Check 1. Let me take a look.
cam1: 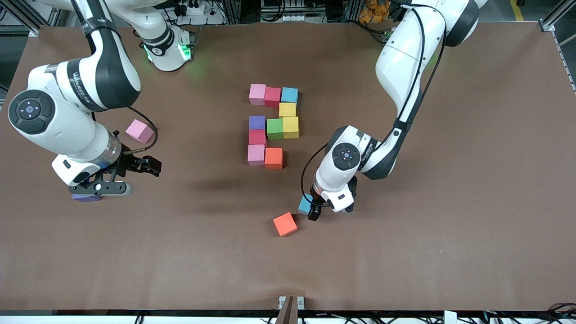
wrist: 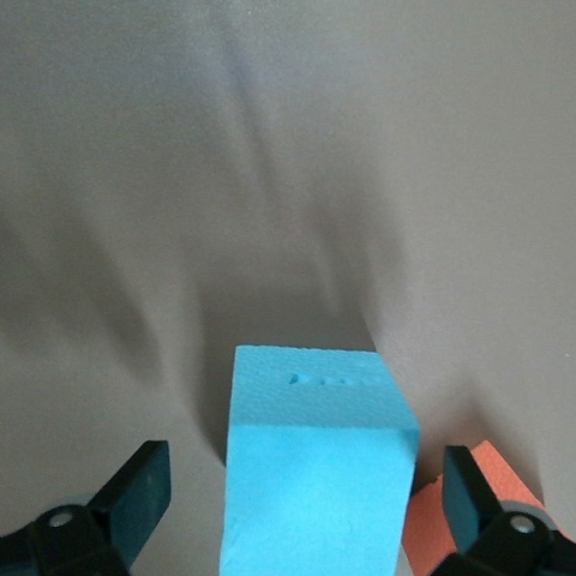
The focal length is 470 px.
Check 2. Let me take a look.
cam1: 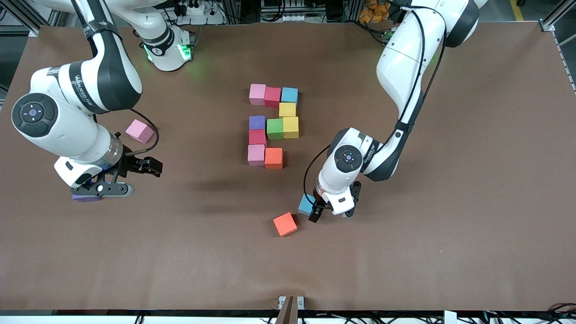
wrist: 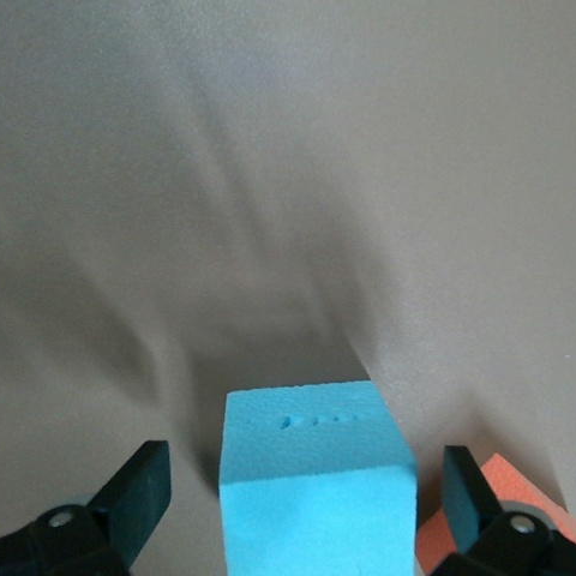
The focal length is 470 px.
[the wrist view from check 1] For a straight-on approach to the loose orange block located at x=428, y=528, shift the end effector 2 inches right and 2 inches down.
